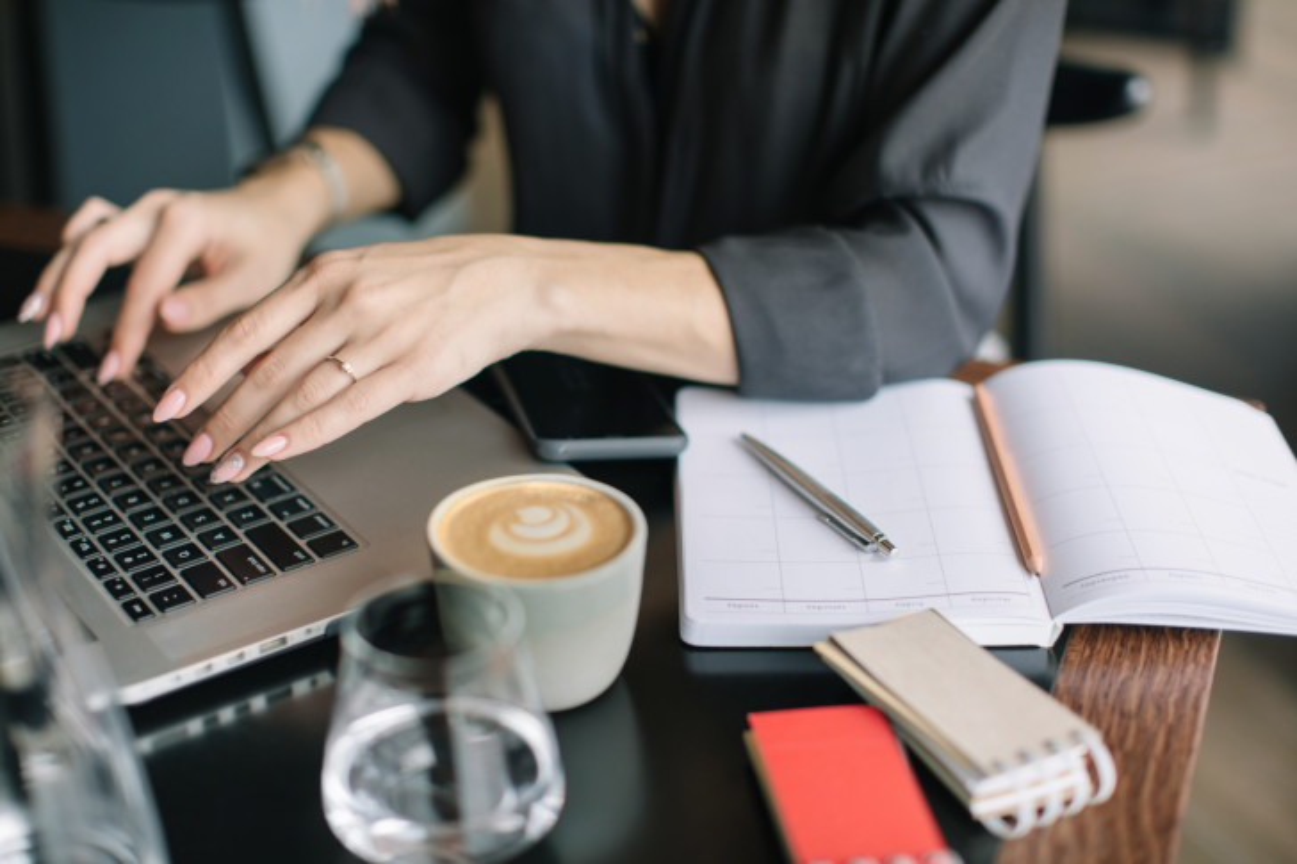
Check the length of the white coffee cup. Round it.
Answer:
Best guess, 3 inches.
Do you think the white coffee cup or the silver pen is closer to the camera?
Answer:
Closer: the white coffee cup
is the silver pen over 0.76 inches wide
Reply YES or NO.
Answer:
NO
